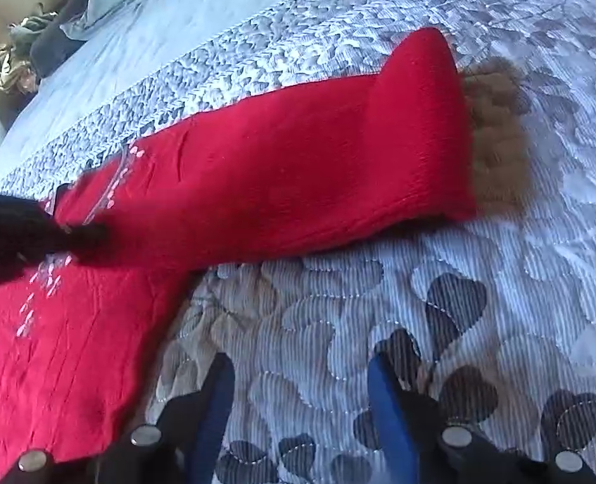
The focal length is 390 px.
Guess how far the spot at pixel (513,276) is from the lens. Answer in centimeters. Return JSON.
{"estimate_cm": 14.0}
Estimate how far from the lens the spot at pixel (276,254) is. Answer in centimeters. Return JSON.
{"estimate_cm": 19.5}
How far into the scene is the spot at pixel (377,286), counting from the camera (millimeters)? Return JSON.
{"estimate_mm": 168}
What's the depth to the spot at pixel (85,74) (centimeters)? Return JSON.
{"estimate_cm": 85.1}
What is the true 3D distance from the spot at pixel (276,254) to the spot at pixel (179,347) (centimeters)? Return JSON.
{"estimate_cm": 7.6}
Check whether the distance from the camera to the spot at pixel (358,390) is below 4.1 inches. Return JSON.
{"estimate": false}
